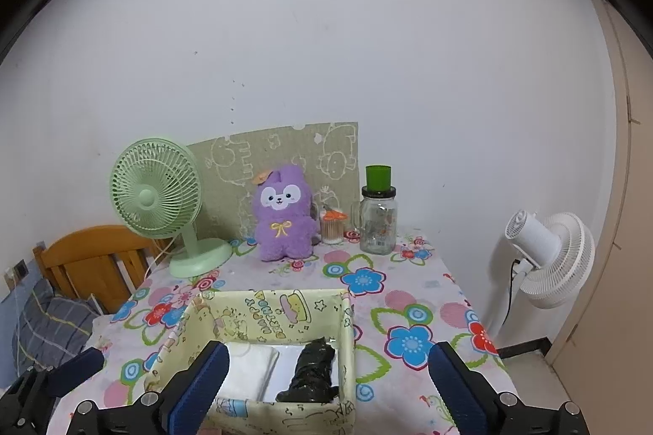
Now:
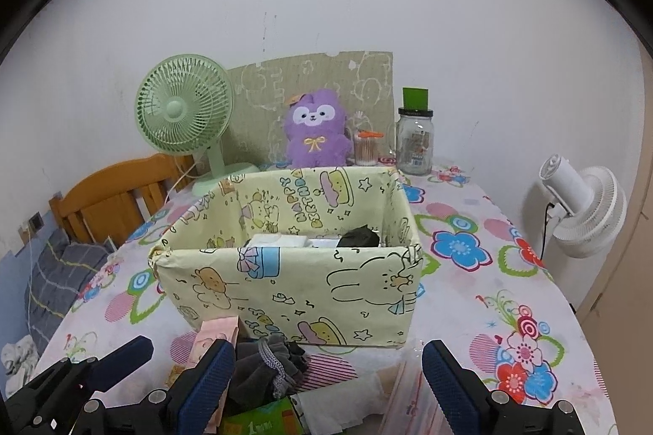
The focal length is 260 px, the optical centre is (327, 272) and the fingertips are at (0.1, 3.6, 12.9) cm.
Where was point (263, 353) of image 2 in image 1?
out of view
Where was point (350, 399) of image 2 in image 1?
out of view
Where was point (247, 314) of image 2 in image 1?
[228, 429]
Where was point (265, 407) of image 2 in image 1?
out of view
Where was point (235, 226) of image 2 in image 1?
[209, 335]
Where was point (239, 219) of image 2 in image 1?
[213, 329]
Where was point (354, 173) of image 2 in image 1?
[310, 295]
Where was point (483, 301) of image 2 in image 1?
[426, 401]
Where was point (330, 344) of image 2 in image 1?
out of view
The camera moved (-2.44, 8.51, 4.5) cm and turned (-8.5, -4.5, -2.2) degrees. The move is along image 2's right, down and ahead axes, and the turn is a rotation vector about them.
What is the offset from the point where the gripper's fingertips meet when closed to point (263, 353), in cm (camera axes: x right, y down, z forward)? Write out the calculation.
In image 1: out of view, so can't triangulate
Depth ≈ 16.4 cm
Right of the camera ≈ -4.3 cm
Down from the camera ≈ 5.4 cm
Offset = (right, down, depth) - fingertips = (-4.3, 5.4, 16.4) - (0.1, 3.6, 12.9) = (-4.4, 1.8, 3.5) cm
Would the fingertips close on that exact spot? no
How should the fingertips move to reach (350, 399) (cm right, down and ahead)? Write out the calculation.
In image 1: out of view, so can't triangulate
Depth ≈ 15.5 cm
Right of the camera ≈ 1.5 cm
Down from the camera ≈ 8.3 cm
Offset = (right, down, depth) - fingertips = (1.5, 8.3, 15.5) - (0.1, 3.6, 12.9) = (1.4, 4.7, 2.6) cm
Would the fingertips close on that exact spot? no
